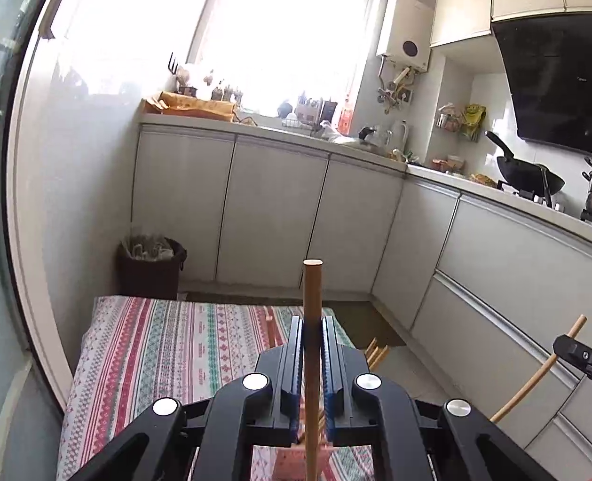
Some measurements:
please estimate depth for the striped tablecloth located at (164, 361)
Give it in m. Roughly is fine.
Estimated at 0.47m.
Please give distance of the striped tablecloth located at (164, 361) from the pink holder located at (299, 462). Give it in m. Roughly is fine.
0.32m
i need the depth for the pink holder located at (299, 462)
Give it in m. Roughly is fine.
Approximately 0.29m.
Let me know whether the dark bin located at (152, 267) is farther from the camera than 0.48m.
Yes.
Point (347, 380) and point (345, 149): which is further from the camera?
My answer is point (345, 149).
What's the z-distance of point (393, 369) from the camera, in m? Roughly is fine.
Maybe 1.04m.
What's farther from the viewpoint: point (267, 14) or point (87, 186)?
That would be point (267, 14).
